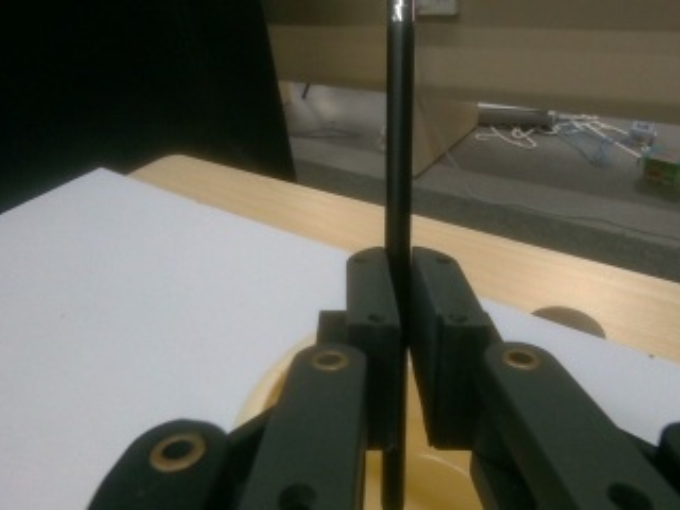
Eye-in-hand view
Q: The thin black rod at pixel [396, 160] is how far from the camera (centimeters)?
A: 9.2 centimeters
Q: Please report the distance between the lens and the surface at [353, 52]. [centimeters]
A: 171.2 centimeters
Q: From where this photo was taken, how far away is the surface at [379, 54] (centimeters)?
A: 164.9 centimeters
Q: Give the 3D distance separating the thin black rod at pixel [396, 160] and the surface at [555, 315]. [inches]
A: 10.6 inches
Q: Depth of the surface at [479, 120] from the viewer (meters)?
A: 2.162 meters
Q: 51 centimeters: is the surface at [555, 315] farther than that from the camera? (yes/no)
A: No
